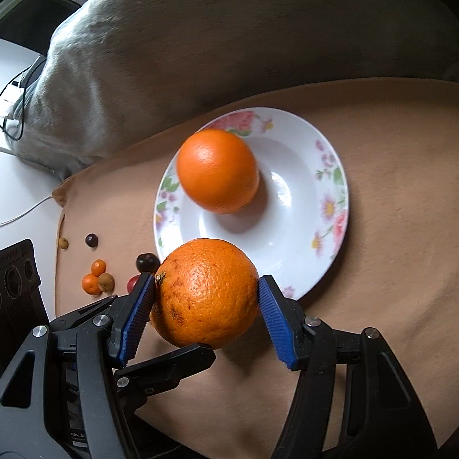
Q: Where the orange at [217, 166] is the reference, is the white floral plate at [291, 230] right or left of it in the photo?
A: Right
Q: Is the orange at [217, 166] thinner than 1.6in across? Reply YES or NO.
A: NO
